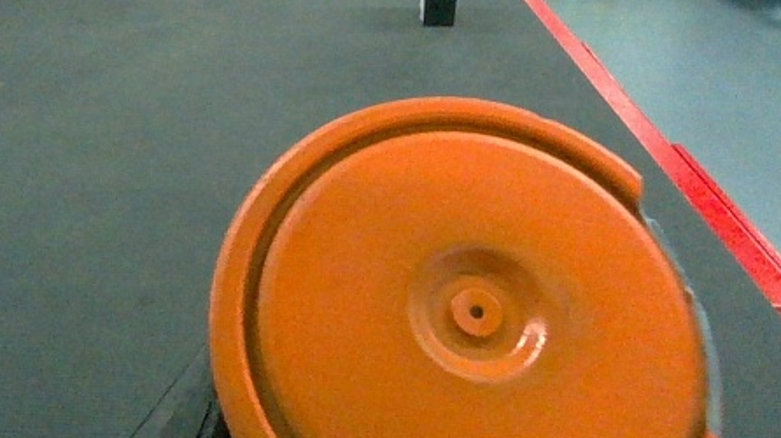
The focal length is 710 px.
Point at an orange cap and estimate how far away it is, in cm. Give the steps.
Location: (461, 368)
Edge pixels: (226, 418), (690, 302)
Size in pixels = √((690 − 226)² + (418 − 302)²) = 478 px
Real size ≈ 4.5 cm
Distance = focal length × real size / size in pixels = 710 × 4.5 / 478 = 6.7 cm
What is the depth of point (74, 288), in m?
0.444
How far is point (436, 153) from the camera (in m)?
0.068
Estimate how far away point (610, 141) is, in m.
0.613
